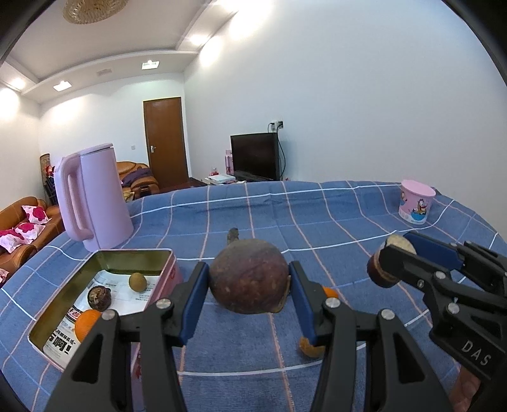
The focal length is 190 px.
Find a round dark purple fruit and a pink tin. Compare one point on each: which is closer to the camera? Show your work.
Round dark purple fruit: pixel (249, 275), depth ~ 9.6 cm
Pink tin: pixel (414, 205), depth ~ 32.9 cm
Compare the depths: 9.6 < 32.9
Answer: round dark purple fruit
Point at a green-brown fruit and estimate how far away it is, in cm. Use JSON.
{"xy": [138, 284], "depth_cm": 21.5}
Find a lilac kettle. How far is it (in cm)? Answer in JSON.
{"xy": [95, 218], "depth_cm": 30.0}
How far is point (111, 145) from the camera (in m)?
0.316
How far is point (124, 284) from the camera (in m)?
0.233
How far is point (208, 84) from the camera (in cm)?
258.5
